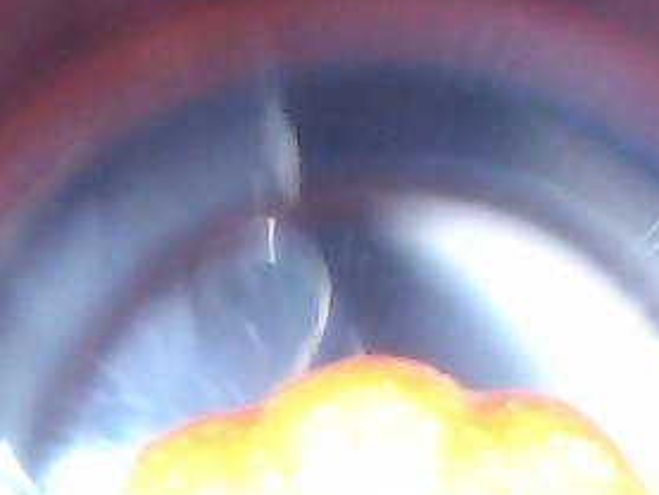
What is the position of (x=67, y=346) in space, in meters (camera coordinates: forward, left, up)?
(0.202, 0.048, -0.018)

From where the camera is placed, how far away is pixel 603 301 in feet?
0.690

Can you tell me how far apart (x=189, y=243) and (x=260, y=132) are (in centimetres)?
2.6

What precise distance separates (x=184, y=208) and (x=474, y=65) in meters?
0.059

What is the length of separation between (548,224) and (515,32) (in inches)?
1.64

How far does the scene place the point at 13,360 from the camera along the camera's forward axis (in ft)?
0.637

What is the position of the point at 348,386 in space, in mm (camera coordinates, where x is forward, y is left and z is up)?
(101, -2, -13)

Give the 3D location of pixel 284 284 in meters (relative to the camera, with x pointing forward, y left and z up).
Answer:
(0.210, 0.009, -0.007)

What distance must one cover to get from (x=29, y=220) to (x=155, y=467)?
100mm

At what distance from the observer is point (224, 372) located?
8.23 inches

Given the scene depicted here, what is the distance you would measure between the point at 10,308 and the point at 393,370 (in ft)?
0.356

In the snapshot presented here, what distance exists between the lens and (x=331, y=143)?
20.2 cm

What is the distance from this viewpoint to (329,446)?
9.5 centimetres

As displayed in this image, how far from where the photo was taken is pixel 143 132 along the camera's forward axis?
192 mm

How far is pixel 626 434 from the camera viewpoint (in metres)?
0.208

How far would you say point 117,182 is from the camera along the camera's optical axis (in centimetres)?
19.5

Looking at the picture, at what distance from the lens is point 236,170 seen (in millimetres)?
202

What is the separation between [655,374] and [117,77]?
11.5 cm
